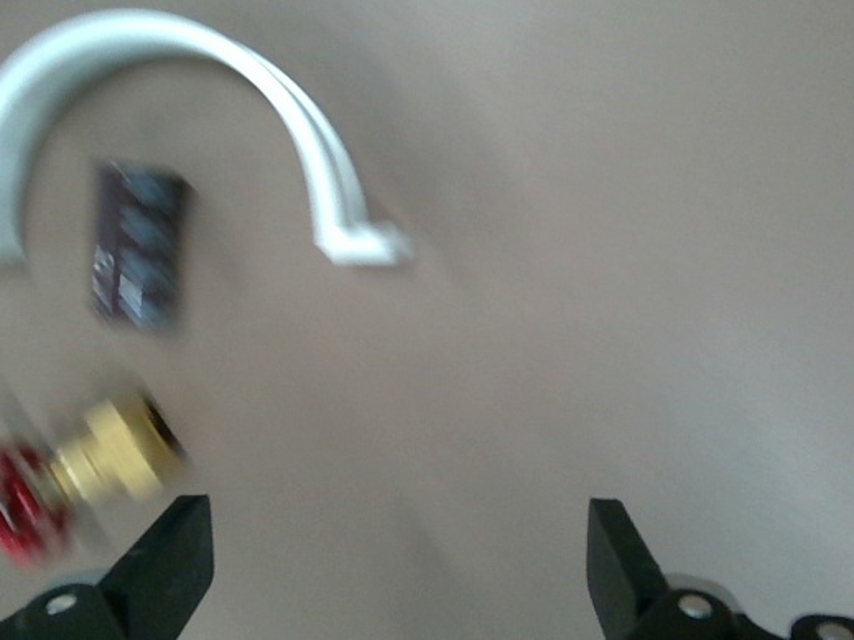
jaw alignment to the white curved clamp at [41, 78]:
15 centimetres left, then 14 centimetres up
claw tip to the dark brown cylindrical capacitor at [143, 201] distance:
16 centimetres
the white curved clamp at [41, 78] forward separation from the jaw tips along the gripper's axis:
10 centimetres
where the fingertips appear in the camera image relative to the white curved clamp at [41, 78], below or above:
below
